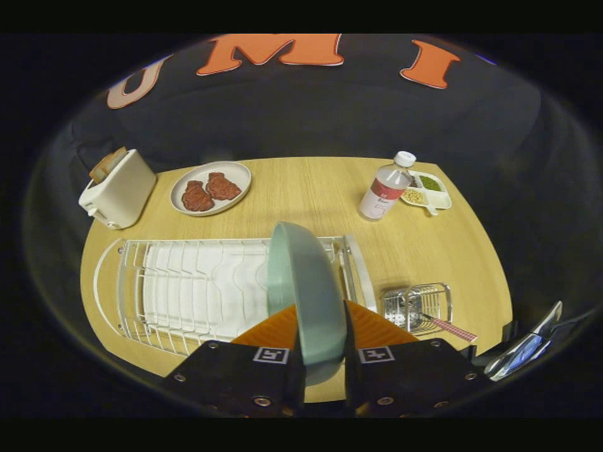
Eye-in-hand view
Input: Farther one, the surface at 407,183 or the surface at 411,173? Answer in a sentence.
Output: I think the surface at 411,173.
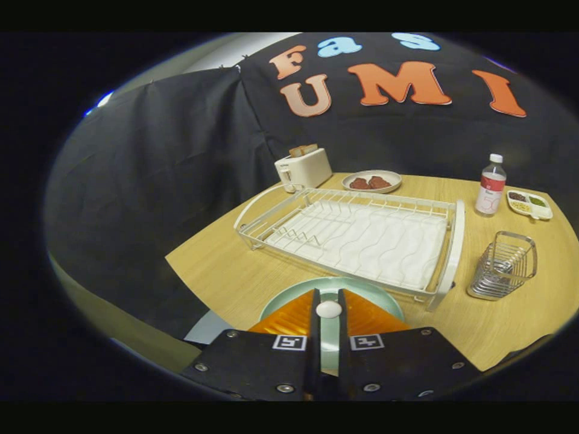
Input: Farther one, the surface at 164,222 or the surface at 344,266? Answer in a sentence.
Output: I think the surface at 164,222.
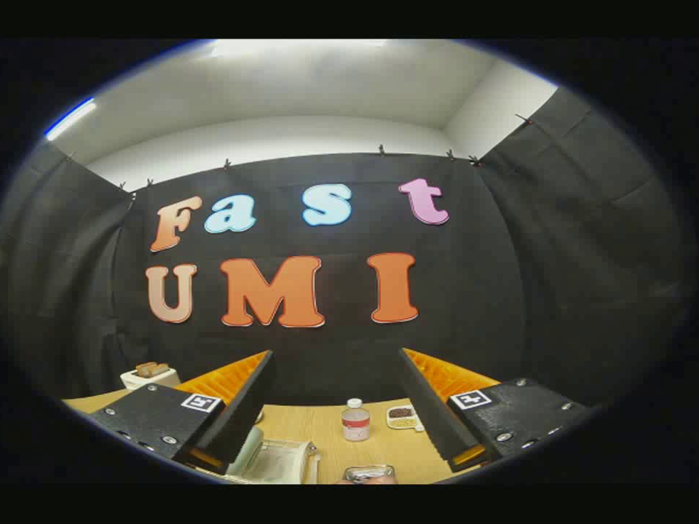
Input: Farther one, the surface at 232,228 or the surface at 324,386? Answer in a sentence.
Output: I think the surface at 232,228.
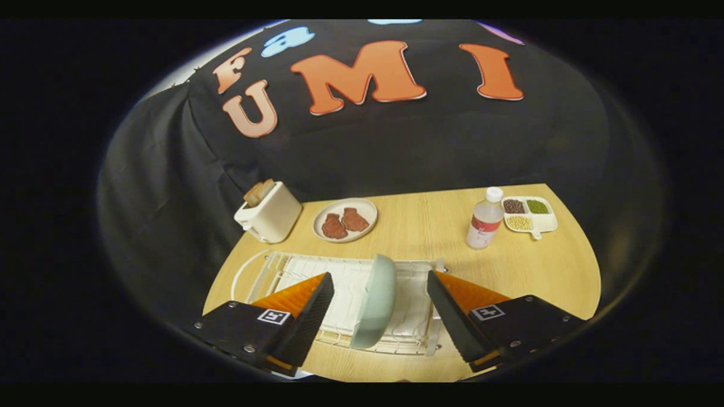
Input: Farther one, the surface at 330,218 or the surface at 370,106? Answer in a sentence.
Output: I think the surface at 330,218.
